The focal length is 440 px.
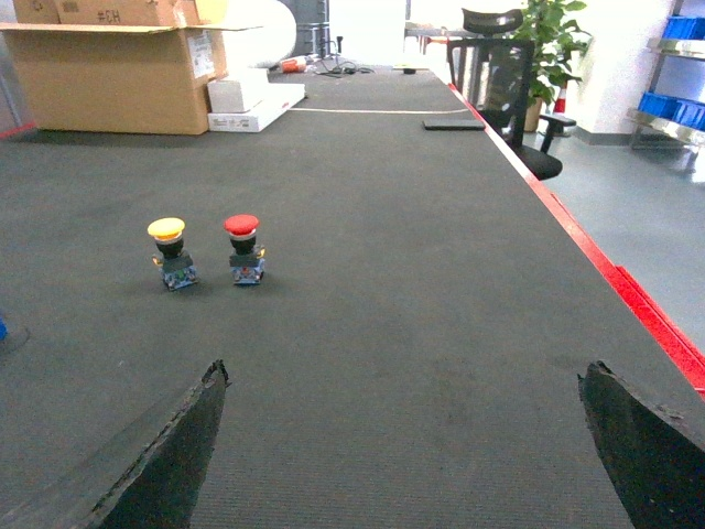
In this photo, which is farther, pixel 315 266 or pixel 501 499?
pixel 315 266

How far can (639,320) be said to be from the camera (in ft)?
1.584

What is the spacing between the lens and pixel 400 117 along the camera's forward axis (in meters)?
1.341

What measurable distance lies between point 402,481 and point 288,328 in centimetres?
19.9

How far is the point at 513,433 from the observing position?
13.80 inches

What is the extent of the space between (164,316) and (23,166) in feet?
2.357

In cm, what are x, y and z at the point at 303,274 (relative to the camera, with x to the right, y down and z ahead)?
(-7.2, 0.1, 55.2)

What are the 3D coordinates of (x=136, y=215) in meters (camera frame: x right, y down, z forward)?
(-0.362, -0.095, 0.710)

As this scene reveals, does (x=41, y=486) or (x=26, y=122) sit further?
(x=26, y=122)

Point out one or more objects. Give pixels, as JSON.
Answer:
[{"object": "office chair", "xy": [501, 76]}]

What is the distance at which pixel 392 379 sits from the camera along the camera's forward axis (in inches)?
15.68

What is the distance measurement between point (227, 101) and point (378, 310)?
89.2cm

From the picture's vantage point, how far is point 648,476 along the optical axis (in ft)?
0.267

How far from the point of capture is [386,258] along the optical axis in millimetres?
597

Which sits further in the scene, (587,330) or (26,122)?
(26,122)

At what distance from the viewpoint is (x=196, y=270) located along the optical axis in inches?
21.79

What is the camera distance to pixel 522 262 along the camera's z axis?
1.943 ft

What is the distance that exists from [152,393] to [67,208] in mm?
512
